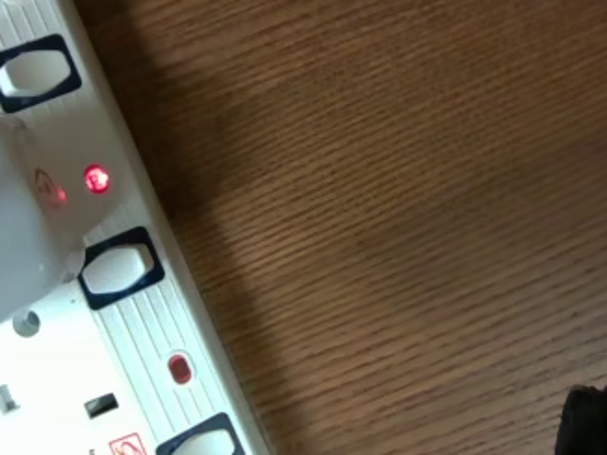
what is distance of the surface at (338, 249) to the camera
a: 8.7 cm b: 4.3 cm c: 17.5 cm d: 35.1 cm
c

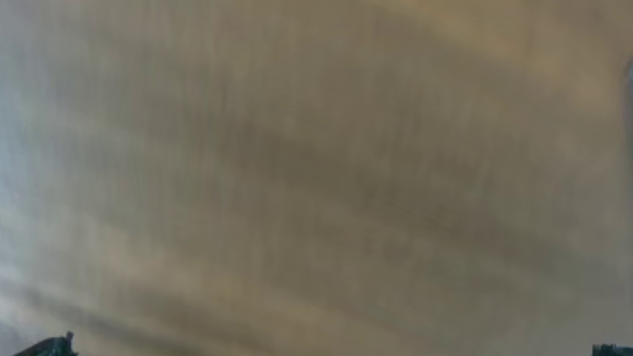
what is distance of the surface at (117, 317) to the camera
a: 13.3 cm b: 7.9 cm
a

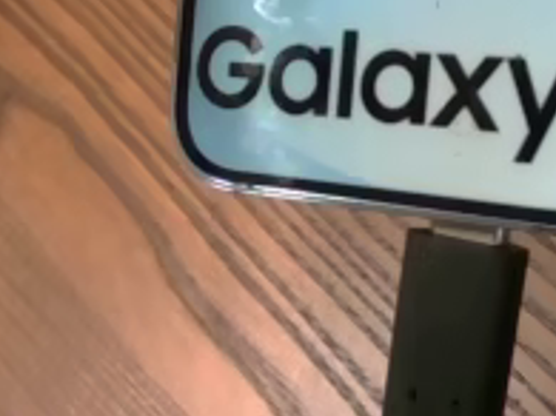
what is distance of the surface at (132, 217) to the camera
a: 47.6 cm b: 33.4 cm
b

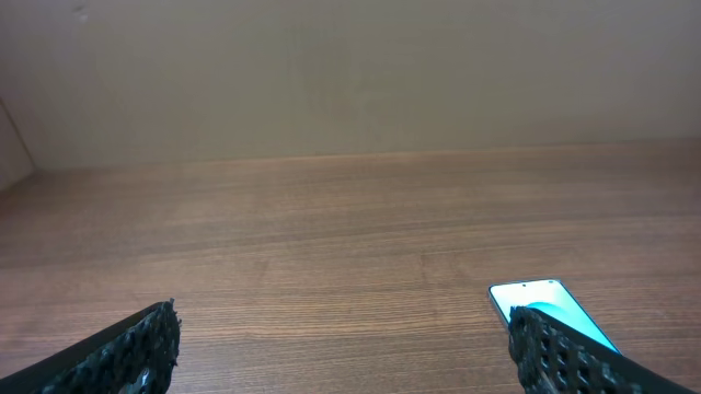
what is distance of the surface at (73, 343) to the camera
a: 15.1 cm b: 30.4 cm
b

